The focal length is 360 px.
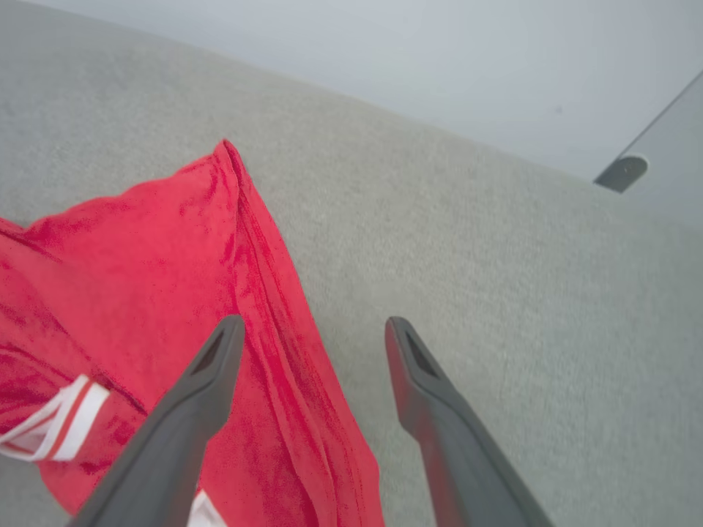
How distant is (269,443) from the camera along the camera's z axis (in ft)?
0.632

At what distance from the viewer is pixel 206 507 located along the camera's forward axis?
0.546 feet

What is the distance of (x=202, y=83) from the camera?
0.360m

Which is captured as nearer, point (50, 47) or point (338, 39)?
point (50, 47)

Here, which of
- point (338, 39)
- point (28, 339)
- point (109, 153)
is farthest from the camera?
point (338, 39)

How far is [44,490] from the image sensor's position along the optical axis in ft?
0.585

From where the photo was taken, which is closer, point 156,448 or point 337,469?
point 156,448

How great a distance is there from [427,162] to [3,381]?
353 mm

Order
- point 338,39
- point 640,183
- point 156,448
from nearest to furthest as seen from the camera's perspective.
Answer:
point 156,448
point 338,39
point 640,183

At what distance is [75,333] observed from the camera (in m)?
0.199

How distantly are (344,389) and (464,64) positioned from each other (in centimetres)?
45.0

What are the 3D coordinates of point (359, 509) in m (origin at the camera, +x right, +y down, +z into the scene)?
(0.005, 0.133, 0.185)

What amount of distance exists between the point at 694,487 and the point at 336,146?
35.2cm

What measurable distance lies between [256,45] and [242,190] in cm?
39.8

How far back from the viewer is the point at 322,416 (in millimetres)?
204

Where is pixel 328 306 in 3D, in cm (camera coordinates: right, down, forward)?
(-1.6, 2.9, 24.6)

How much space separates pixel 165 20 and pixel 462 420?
71.9 cm

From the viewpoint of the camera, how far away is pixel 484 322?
0.849ft

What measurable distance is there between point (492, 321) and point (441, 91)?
384 millimetres

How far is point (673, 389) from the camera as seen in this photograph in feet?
0.852

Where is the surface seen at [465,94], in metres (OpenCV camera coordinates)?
(0.151, -0.227, 0.521)

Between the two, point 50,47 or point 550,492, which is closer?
point 550,492

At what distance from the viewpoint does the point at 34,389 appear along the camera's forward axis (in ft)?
0.613
